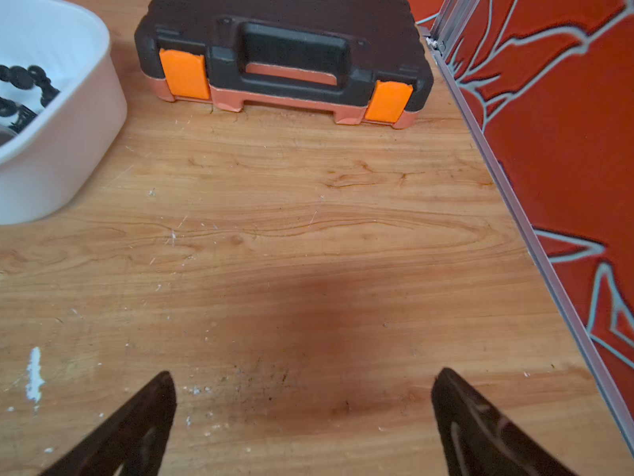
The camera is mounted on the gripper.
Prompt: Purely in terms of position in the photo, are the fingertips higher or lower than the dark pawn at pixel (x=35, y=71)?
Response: lower

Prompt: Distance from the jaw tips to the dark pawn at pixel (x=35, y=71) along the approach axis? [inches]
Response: 7

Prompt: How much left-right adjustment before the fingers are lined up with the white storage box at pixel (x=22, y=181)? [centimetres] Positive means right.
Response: -17

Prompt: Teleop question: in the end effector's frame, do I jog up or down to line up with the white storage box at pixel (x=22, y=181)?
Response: up

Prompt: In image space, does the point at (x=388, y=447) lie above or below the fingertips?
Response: below

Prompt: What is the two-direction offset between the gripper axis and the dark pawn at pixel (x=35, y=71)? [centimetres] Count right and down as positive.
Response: -22, -10

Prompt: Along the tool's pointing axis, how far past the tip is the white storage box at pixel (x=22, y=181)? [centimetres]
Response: 9

